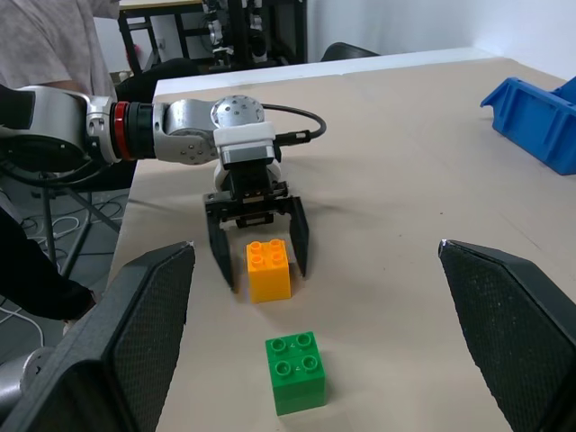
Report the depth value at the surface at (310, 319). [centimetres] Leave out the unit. 26.9
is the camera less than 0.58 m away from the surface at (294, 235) yes
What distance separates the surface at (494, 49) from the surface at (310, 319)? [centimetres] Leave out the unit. 88.8
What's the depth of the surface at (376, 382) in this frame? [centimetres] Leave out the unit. 22.7
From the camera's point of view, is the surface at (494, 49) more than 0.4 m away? yes
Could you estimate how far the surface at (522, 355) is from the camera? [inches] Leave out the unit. 2.7
